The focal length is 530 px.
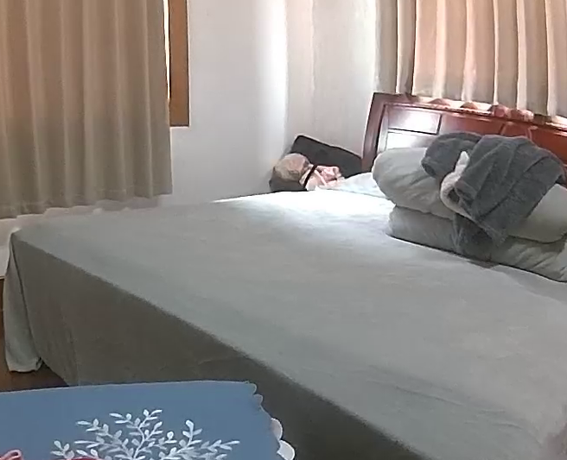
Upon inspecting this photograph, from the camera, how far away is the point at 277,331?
929 mm

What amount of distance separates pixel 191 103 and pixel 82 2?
0.827m

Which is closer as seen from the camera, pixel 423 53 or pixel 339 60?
pixel 423 53

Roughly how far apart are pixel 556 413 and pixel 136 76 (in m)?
2.239

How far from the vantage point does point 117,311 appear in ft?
3.932

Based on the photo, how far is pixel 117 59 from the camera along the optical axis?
2.308 meters

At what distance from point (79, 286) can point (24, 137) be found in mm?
1065

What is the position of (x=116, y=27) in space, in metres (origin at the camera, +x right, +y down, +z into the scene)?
(-0.704, -0.985, 2.274)

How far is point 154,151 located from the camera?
8.195ft

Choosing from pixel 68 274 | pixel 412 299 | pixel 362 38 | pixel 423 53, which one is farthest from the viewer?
pixel 362 38

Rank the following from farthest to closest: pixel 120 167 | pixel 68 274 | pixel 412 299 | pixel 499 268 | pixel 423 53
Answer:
pixel 423 53 > pixel 120 167 > pixel 499 268 > pixel 68 274 > pixel 412 299

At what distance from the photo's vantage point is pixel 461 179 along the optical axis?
151.2 centimetres

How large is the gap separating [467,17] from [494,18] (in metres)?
0.166

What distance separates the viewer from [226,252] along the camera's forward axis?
4.680ft

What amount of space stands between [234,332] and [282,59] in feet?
8.469

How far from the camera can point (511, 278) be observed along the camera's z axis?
56.88 inches

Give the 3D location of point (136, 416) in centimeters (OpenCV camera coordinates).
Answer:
(-15.9, 20.2, 53.4)

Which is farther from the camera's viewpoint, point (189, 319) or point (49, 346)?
point (49, 346)

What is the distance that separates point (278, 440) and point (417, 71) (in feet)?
8.600

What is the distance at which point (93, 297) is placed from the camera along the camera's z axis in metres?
1.287

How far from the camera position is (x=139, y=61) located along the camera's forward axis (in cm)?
239.4

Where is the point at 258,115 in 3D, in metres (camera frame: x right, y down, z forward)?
(-0.122, -0.690, 3.134)

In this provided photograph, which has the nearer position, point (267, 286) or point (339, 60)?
point (267, 286)
